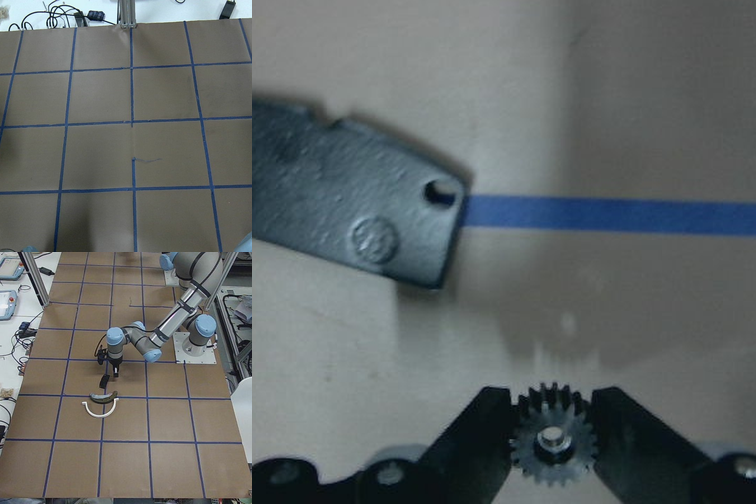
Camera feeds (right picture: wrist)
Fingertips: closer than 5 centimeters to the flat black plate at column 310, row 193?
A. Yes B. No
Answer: B. No
